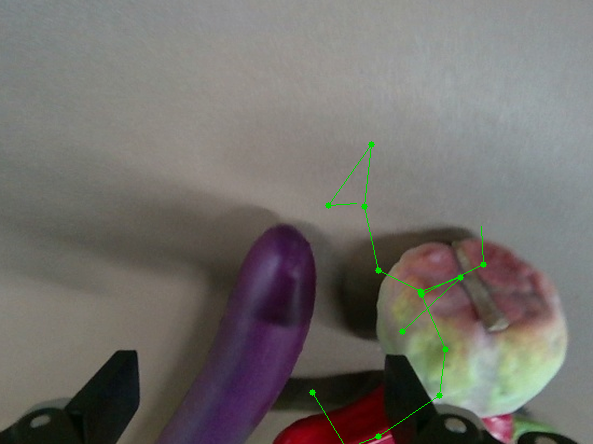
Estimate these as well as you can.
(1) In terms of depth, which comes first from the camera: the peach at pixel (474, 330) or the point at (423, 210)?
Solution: peach at pixel (474, 330)
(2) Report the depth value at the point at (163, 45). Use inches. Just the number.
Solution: 6.6
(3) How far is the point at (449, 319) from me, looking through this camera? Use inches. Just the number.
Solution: 6.4
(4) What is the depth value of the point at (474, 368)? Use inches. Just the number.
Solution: 6.2
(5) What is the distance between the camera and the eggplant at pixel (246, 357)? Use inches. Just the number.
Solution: 6.9
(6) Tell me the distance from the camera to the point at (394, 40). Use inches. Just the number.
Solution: 6.8
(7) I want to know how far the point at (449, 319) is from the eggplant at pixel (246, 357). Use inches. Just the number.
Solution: 3.3
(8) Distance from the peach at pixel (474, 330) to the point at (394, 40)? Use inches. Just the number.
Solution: 4.7
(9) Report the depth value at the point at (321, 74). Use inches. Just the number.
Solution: 6.9
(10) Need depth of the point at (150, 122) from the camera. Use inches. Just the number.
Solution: 7.0
